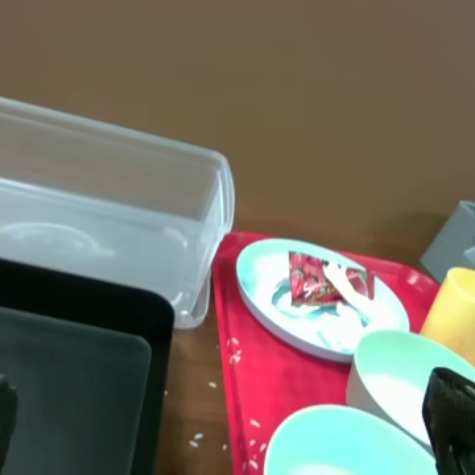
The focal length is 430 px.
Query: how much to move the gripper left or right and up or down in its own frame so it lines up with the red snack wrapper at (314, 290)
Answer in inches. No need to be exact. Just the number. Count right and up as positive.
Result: [4, -6]
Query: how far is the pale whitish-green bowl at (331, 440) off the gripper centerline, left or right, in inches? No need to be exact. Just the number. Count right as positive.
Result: 3
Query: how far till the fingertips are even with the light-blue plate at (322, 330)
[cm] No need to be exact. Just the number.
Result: 25
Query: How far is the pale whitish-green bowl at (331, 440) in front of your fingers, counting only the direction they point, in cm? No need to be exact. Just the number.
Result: 12
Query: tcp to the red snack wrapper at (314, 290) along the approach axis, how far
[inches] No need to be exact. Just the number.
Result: 11
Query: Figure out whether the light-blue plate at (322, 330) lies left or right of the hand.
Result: right
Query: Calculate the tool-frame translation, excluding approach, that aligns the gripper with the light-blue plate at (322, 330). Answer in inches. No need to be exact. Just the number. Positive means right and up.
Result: [4, -7]
